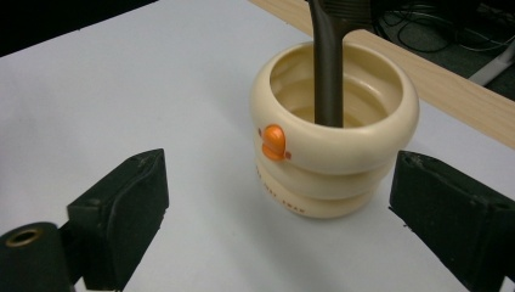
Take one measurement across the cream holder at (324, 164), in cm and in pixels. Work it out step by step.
True size ≈ 8.7 cm
Opposite edges: (256, 130), (414, 130)
Size in the image = 414 - 256 = 158 px
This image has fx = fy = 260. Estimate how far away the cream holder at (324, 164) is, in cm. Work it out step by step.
Distance from the camera = focal length · true size / size in the image = 260 · 8.7 / 158 = 14.3 cm
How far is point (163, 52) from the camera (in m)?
0.356
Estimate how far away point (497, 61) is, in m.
1.220
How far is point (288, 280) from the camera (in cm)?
18.3
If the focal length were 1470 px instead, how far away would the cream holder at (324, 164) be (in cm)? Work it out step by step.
Distance from the camera = focal length · true size / size in the image = 1470 · 8.7 / 158 = 80.9 cm
